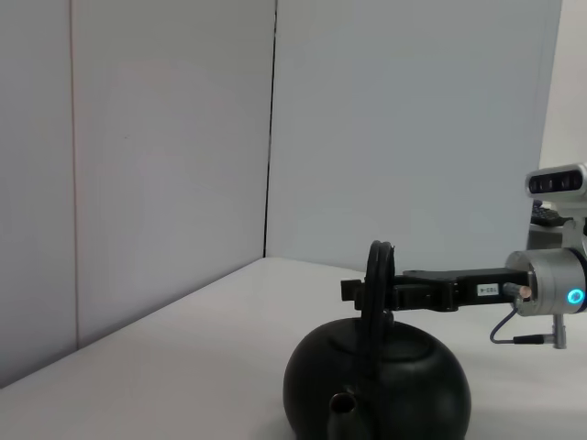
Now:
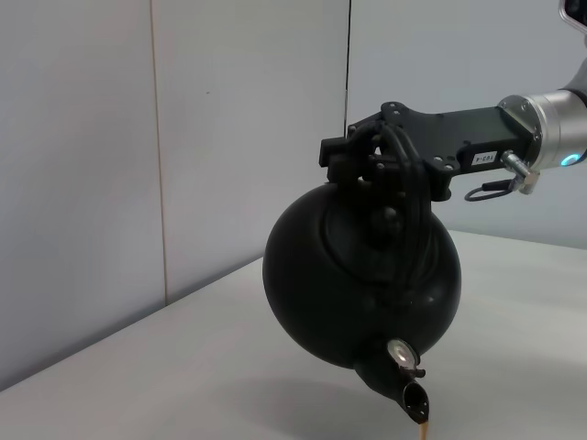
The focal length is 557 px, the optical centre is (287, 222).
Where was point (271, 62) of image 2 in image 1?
[195, 106]
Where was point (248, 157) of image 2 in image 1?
[170, 197]
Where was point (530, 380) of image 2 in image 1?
hidden
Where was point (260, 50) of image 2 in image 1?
[185, 94]
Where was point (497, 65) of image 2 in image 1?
[410, 118]
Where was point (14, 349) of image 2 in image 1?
out of view
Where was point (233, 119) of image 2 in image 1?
[155, 160]
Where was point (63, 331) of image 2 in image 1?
out of view
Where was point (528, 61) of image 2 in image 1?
[437, 116]
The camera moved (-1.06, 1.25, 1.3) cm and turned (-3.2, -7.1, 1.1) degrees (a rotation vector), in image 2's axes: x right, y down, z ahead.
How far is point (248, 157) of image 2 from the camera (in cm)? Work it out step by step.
In image 1: (170, 197)
Lens distortion: small
With the camera's turn undone = (170, 197) rotated by (3.2, 7.1, -1.1) degrees = (240, 168)
Parallax in y = 168 − 157 = 11 px
Pixels from centre = 168 − 222 = -54 px
Depth = (focal length × move down − pixels from centre × move ahead) ÷ parallax = (557 × 1.25 − (-54) × 1.3) ÷ 11 = (696.25 − (-70.2)) ÷ 11 = 766.45 ÷ 11 = 69.7 cm
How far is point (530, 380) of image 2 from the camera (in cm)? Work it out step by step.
In image 1: hidden, so can't triangulate
Depth by eye ≈ 43.5 cm
